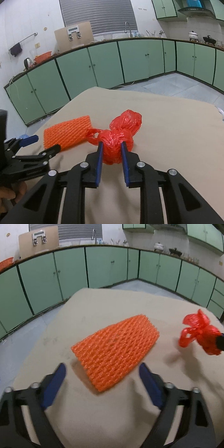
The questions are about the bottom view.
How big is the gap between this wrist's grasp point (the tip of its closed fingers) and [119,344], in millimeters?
32

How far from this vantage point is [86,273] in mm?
1290

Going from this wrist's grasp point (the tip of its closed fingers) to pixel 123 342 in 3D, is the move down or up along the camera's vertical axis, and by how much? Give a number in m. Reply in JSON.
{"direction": "up", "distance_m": 0.027}

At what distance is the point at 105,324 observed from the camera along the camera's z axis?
0.701ft

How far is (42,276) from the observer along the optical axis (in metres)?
0.876

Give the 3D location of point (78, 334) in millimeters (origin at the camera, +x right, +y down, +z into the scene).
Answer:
(-63, -3, 192)

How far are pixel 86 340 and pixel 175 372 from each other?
0.472ft

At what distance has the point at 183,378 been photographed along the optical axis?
0.131 m

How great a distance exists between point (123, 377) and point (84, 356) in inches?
2.39

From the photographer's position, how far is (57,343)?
17.6 centimetres

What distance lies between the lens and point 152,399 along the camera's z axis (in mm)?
75

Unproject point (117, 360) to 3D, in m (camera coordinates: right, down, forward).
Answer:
(0.007, 0.030, 0.126)

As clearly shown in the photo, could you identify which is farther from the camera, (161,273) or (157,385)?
(161,273)

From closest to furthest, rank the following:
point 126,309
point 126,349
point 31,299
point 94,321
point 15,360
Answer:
point 126,349, point 94,321, point 126,309, point 15,360, point 31,299

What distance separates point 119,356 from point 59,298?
4.582ft

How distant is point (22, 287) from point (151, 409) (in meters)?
1.368

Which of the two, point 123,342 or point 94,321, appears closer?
point 123,342

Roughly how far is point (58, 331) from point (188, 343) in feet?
0.774

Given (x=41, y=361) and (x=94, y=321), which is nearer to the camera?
(x=41, y=361)

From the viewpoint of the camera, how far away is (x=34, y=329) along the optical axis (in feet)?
3.168

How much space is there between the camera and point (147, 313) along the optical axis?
0.811 feet

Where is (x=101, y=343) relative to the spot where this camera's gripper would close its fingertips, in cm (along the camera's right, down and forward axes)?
(-0.1, -2.7, 0.3)

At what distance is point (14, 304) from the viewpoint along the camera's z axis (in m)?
0.778

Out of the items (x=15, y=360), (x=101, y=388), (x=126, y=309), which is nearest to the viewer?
(x=101, y=388)

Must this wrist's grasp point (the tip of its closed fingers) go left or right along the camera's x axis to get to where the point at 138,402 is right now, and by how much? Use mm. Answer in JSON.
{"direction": "right", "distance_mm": 46}

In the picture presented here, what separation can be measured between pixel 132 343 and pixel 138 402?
0.079 m

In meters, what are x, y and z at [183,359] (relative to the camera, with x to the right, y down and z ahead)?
(0.130, 0.040, 0.155)
